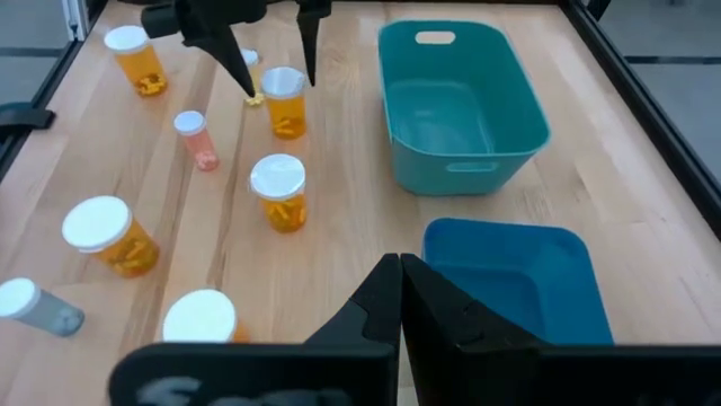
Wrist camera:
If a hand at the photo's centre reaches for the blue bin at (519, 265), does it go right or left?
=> right
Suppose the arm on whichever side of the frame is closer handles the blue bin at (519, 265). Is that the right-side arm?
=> yes
